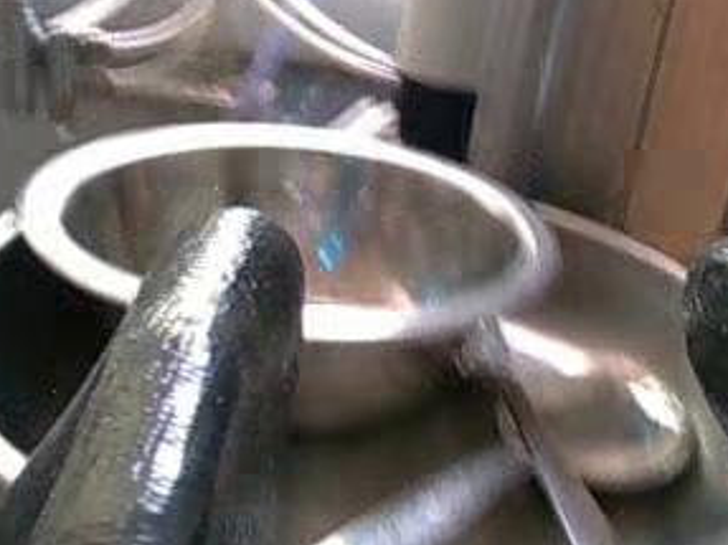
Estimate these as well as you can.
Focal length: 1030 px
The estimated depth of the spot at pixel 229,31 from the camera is 51.2cm.
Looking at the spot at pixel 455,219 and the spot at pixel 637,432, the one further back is the spot at pixel 455,219.
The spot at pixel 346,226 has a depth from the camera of 26.9cm.
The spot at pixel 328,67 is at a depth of 50.5cm.
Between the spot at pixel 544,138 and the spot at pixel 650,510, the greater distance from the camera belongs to the spot at pixel 544,138.
